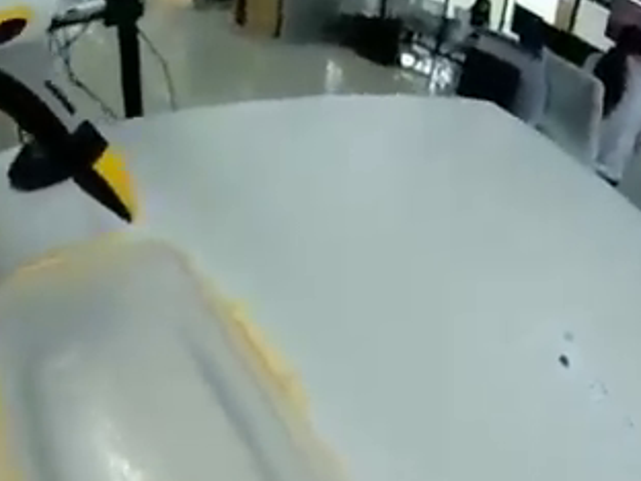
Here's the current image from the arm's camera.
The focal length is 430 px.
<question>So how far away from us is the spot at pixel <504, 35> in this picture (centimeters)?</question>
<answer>I'd say 413.0 cm.</answer>
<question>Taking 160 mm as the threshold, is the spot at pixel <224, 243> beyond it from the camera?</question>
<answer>yes</answer>
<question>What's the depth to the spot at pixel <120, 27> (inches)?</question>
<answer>I'd say 24.9 in.</answer>
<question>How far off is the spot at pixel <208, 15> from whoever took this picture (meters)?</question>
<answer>Estimated at 4.821 m.</answer>
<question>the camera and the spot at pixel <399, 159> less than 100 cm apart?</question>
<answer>yes</answer>
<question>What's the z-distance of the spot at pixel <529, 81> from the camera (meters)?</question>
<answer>Around 3.601 m.</answer>
